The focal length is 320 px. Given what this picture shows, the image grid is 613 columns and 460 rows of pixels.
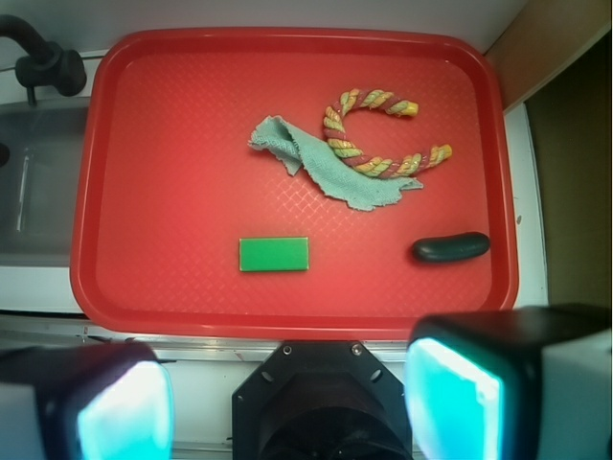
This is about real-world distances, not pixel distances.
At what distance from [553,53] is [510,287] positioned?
20.5 cm

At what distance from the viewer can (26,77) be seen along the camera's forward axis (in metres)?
0.279

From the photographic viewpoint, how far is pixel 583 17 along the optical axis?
195 mm

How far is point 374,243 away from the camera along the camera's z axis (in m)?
0.295

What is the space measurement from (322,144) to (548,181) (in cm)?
24.1

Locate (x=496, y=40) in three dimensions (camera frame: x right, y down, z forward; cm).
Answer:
(21.2, -20.0, 30.2)

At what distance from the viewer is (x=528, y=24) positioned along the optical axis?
0.256 metres

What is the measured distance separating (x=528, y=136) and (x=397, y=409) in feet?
1.029

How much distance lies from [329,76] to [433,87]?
0.108 metres

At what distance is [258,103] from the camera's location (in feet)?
1.005

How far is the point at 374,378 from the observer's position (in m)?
0.271

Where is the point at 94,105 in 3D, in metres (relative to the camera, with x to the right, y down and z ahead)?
(-0.190, -0.124, 0.292)

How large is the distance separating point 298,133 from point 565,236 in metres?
0.280

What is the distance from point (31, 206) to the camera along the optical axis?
0.298 meters

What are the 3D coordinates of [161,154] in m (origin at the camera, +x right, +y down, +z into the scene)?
(-0.125, -0.077, 0.300)

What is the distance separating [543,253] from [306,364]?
0.271m

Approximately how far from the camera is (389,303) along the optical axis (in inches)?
11.39

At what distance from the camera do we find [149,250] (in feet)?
0.953
